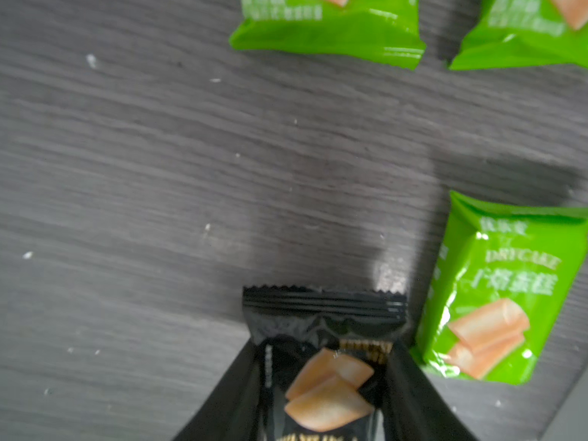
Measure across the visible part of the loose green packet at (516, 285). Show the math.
Physical span ≈ 6.7 cm
Edges: (492, 381), (536, 207)
Span in the image = √((536 - 492)² + (381 - 207)²) = 179 px
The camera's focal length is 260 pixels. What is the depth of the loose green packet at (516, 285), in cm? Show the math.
Distance = focal length × physical span / span in the image = 260 × 6.7 / 179 = 9.7 cm
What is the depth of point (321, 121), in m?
0.082
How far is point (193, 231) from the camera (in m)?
0.092
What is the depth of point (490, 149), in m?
0.087
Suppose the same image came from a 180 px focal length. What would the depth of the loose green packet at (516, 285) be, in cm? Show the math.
Distance = focal length × physical span / span in the image = 180 × 6.7 / 179 = 6.7 cm
